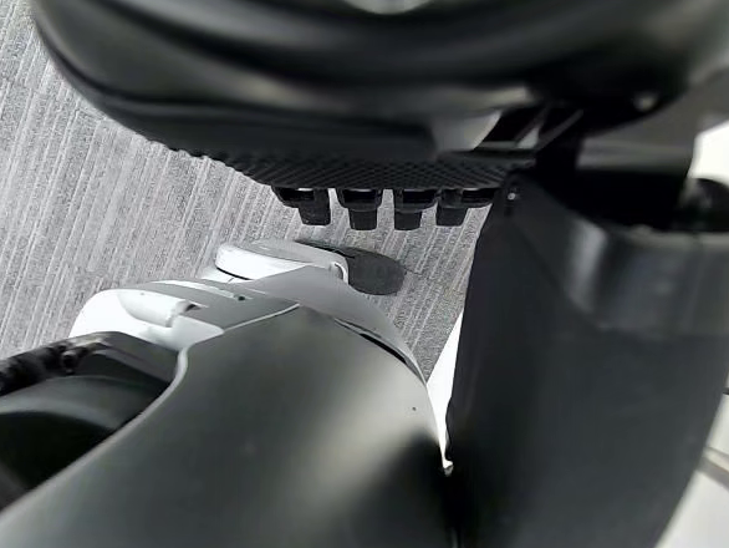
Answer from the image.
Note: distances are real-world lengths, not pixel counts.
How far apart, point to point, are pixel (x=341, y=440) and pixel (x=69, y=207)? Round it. 77 centimetres
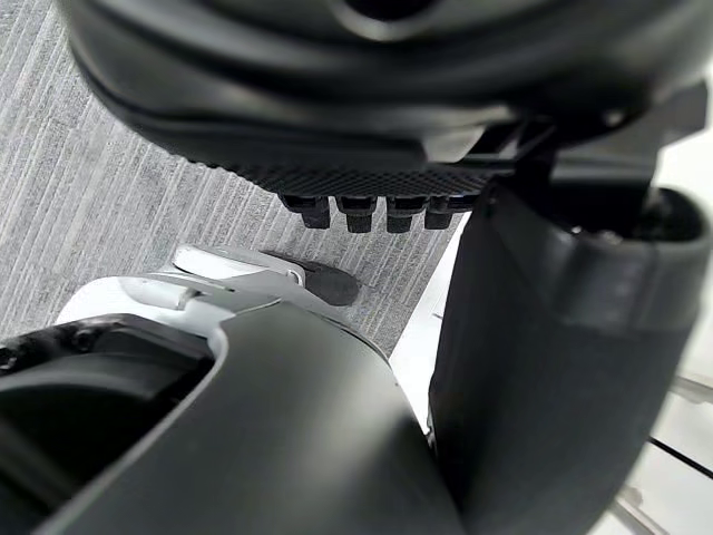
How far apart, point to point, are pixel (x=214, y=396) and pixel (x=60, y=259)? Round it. 74 centimetres
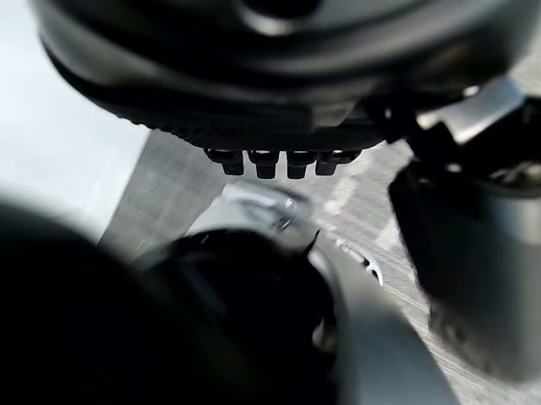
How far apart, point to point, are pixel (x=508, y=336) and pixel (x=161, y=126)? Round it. 10 centimetres
